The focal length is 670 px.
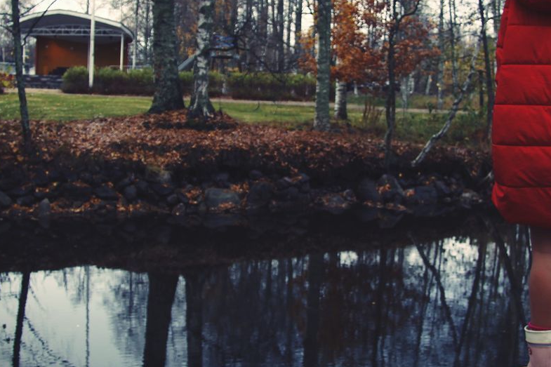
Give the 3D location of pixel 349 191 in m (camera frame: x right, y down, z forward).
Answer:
(1.45, 0.16, 13.24)

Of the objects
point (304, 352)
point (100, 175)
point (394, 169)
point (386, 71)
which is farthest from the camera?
point (386, 71)

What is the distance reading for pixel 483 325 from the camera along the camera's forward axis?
5490 millimetres

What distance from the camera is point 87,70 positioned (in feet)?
79.6

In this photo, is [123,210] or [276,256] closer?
[276,256]

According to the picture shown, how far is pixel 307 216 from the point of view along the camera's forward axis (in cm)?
1156

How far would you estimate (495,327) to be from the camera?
5.43 meters

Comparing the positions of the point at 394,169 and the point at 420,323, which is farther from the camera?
the point at 394,169

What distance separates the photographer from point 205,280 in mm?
6719

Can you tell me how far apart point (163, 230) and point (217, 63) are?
26.0 m

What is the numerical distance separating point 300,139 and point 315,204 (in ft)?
5.27

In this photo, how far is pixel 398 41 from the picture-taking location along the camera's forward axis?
16.7 metres

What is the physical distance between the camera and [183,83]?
24.5 metres

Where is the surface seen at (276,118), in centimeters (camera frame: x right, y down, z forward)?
(4, -174, 1777)

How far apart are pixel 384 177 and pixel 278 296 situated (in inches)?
309

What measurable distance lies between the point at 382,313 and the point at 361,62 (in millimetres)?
11609

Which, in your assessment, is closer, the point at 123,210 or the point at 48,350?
the point at 48,350

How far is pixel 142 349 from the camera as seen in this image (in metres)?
4.81

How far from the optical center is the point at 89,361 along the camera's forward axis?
4.59 metres

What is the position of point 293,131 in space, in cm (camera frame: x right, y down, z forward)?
(40, -115, 1478)

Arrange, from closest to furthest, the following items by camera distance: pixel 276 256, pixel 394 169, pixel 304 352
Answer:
pixel 304 352, pixel 276 256, pixel 394 169

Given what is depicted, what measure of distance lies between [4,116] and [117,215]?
5.18 meters

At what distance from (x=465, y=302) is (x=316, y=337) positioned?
5.93 feet
